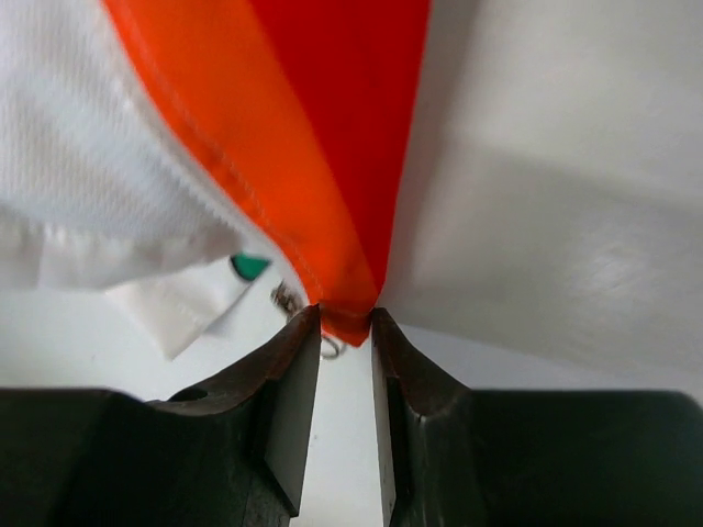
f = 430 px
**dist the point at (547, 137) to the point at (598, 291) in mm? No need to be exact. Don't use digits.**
forty-six millimetres

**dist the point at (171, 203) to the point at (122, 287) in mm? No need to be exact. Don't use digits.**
eighty-two millimetres

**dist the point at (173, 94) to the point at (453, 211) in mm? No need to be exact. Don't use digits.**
seventy-seven millimetres

